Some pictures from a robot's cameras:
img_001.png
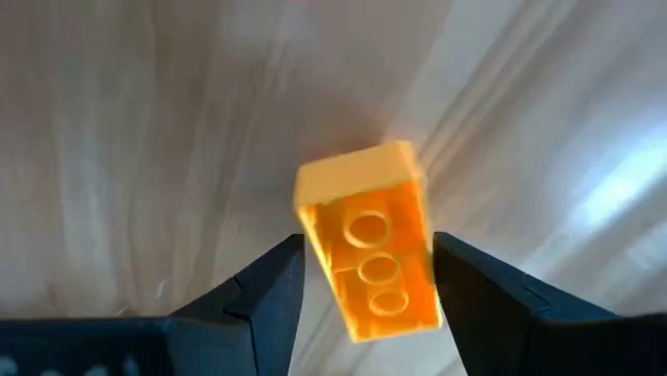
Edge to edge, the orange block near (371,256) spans 33 mm.
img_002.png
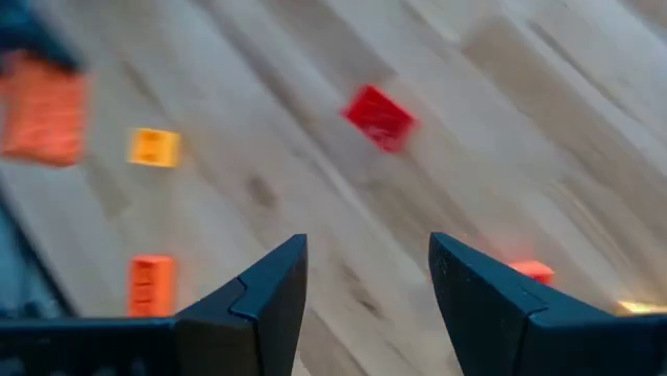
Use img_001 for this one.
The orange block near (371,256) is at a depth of 97 mm.
